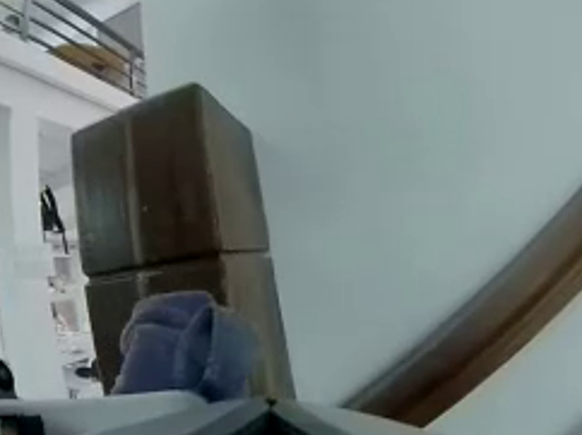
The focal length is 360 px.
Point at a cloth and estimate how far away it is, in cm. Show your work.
Position in the image: (176, 342)
Edge pixels: (121, 338), (258, 352)
Size in the image = √((258 − 121)² + (352 − 338)²) = 138 px
Real size ≈ 6.8 cm
Depth = focal length × real size ÷ size in the image = 360 × 6.8 ÷ 138 = 17.7 cm
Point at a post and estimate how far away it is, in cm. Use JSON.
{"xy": [176, 210], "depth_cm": 29.5}
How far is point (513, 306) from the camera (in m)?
0.269
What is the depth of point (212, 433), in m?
0.086
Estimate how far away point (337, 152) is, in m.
0.399
